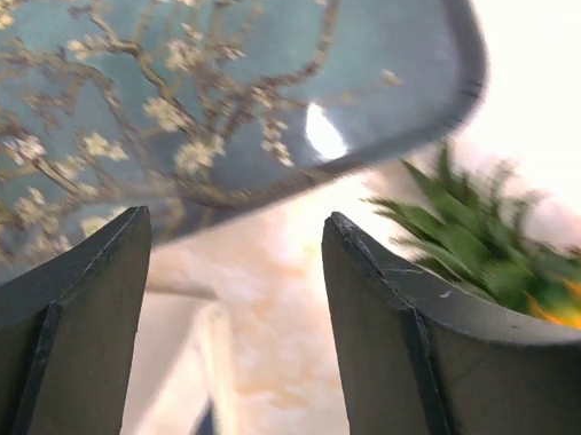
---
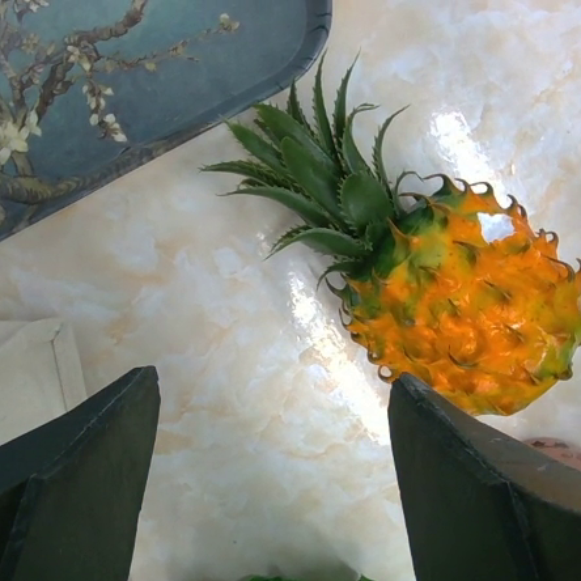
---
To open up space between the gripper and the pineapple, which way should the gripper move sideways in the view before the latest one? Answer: Left.
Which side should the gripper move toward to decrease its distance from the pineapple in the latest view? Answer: Right.
